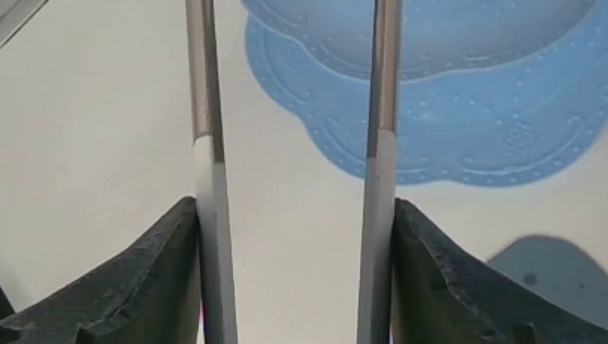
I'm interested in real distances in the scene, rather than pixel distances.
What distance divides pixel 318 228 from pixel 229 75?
4.75 inches

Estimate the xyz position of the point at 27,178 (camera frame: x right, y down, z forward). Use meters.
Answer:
(-0.202, 0.005, 0.471)

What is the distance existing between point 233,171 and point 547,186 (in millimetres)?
192

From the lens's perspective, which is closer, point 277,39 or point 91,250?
point 277,39

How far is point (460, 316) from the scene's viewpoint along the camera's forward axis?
0.276ft

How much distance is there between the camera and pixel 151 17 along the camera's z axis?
1.511 ft

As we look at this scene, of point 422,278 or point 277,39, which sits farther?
point 277,39

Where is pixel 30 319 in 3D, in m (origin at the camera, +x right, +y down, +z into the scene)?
(-0.035, 0.019, 0.082)

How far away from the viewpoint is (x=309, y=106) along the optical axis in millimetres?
399

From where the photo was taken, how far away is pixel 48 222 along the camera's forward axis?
46.0cm

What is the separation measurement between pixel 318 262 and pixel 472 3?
18.5 centimetres

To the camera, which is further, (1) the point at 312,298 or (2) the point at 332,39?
(1) the point at 312,298

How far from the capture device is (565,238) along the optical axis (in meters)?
0.35

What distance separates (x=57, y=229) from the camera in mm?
456

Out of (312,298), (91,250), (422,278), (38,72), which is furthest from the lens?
(38,72)

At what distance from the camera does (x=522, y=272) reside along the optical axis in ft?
1.18

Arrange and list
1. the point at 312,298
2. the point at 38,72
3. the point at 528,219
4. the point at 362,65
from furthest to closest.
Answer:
1. the point at 38,72
2. the point at 312,298
3. the point at 528,219
4. the point at 362,65

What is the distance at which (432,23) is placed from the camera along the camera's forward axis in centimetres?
28.1

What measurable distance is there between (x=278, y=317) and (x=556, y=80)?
8.47 inches

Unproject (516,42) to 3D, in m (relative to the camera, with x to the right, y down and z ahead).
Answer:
(0.088, -0.054, 0.264)

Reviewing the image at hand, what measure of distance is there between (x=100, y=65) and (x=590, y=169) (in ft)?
1.10

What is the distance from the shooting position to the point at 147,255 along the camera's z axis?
0.11 m

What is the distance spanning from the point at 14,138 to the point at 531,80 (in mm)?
367
